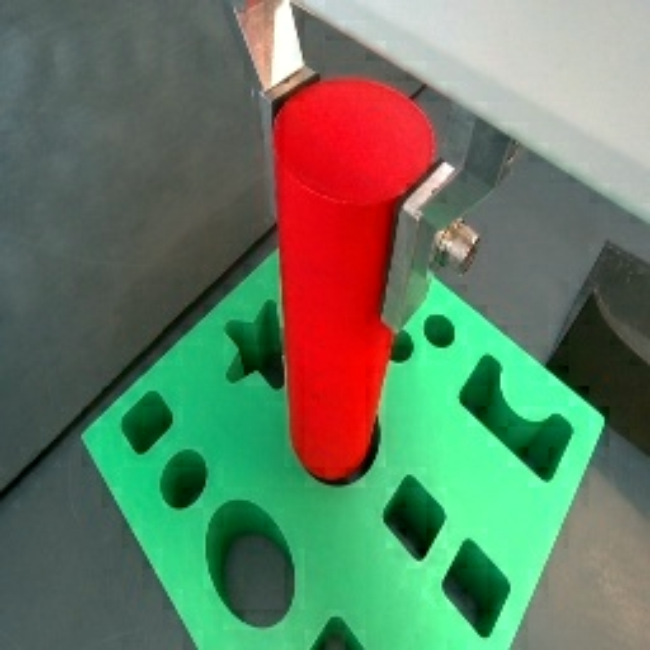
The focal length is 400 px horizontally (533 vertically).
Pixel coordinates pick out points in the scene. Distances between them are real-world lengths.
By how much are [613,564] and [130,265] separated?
1.200ft

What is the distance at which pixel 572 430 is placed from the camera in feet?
0.781

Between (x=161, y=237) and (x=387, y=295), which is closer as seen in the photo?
(x=387, y=295)

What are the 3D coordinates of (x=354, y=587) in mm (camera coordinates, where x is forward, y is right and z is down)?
(200, 19, 99)

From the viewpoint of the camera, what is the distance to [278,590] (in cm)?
24.5

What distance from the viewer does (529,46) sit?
0.063 metres

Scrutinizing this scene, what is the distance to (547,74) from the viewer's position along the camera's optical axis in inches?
2.48

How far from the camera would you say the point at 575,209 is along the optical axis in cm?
40.5

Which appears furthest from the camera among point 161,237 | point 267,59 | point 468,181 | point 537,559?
point 161,237

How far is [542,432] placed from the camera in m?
0.254

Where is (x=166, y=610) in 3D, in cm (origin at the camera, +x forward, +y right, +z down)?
(23.9, -9.1, 12.9)

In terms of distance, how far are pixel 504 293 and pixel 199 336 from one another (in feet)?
0.860

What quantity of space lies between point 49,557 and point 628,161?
32.0 cm

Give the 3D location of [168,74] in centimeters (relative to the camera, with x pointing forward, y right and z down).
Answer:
(30.5, -11.5, -14.7)

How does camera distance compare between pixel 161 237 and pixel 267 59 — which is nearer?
pixel 267 59

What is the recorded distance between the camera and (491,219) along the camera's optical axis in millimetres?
399

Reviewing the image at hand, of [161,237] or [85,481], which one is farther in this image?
[161,237]

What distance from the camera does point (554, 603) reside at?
0.239m

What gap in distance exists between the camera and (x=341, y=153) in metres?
0.116

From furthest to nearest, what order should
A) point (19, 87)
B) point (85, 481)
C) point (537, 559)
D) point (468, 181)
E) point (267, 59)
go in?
point (85, 481) → point (19, 87) → point (537, 559) → point (267, 59) → point (468, 181)

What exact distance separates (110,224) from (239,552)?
0.646 ft

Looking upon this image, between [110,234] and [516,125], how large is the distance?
0.953 feet

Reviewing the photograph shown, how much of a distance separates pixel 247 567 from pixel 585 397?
26.1 cm
